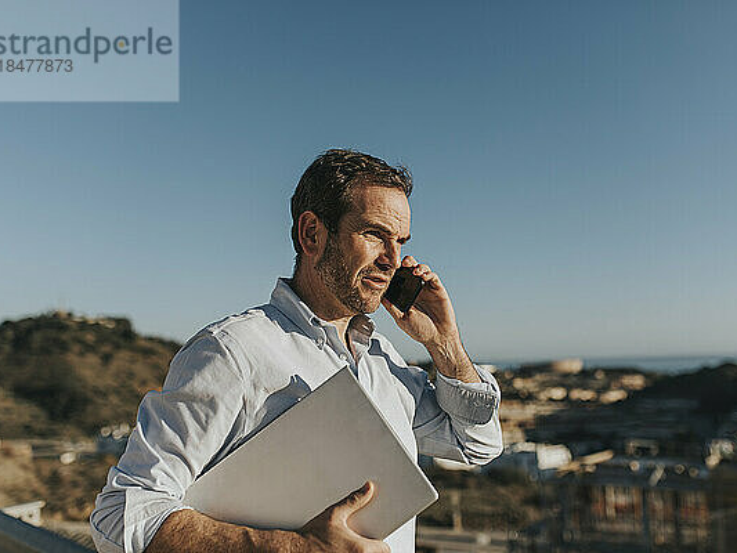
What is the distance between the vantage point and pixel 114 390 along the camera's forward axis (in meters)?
17.6

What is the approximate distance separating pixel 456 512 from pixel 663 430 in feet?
29.3

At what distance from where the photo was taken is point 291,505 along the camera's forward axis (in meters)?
0.77

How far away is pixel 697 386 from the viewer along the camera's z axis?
2069cm

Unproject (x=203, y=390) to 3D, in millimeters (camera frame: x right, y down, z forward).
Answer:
(-180, 125, 759)

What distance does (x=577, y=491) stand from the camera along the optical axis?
19.7 ft

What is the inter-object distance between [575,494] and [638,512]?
902mm

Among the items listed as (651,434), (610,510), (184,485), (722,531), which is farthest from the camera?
(651,434)

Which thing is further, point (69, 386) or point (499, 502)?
point (69, 386)

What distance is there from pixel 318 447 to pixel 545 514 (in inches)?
249

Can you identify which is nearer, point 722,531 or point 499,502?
point 722,531

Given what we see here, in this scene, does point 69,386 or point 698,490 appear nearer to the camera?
point 698,490

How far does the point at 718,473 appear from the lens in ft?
17.0

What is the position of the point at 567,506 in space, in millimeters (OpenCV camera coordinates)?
(1775, 2053, 6094)

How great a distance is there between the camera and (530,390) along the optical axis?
64.4 ft

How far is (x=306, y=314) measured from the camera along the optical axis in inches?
37.0

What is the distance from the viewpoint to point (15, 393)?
17.8 meters

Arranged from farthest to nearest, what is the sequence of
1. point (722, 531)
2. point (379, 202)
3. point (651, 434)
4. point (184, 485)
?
point (651, 434) → point (722, 531) → point (379, 202) → point (184, 485)

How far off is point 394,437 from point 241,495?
0.19m

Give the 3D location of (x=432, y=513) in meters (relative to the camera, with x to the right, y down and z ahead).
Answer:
(1.07, 3.98, 11.52)

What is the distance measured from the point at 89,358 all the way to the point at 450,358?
1992cm

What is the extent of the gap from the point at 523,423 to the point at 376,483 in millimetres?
20155

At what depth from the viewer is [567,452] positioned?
12.8 m
